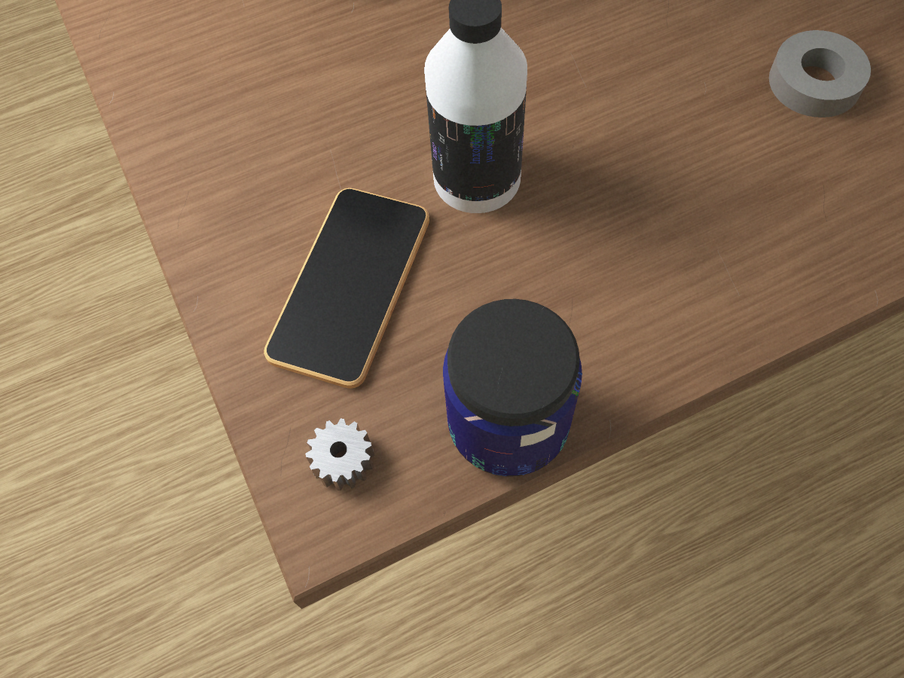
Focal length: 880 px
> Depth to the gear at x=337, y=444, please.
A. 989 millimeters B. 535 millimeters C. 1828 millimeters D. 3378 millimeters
B
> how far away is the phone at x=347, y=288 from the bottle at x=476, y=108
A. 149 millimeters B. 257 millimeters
A
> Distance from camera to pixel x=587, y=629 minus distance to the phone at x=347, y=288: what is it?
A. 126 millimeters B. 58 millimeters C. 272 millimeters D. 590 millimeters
D
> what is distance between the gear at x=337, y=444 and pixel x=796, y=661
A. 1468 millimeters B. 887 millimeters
B
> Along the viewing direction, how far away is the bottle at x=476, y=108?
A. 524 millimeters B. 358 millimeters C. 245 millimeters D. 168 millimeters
A
